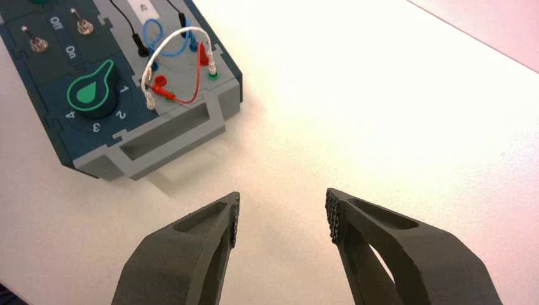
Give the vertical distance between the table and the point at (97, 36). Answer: 8.7 cm
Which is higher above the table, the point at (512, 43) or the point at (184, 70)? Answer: the point at (184, 70)
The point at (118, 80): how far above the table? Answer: 8.6 cm
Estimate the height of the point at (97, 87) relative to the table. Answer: 10.7 cm
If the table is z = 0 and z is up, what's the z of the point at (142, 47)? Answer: 9.4 cm
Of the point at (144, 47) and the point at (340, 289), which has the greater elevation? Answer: the point at (144, 47)
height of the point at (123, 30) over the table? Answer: 8.6 cm
